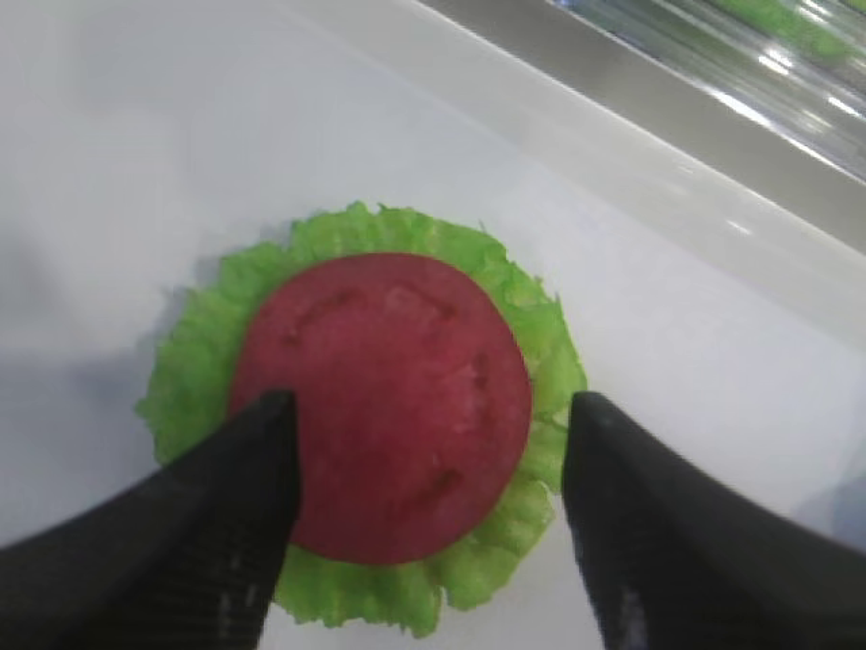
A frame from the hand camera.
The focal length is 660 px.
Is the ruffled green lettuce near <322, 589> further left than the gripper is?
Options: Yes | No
Yes
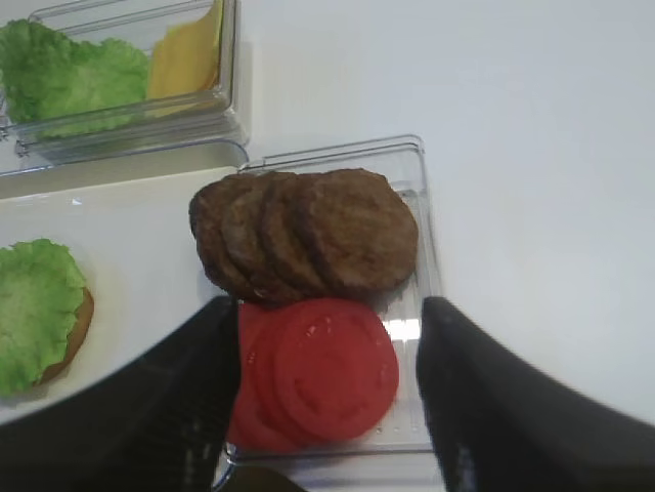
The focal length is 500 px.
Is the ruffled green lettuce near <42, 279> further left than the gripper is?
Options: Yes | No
Yes
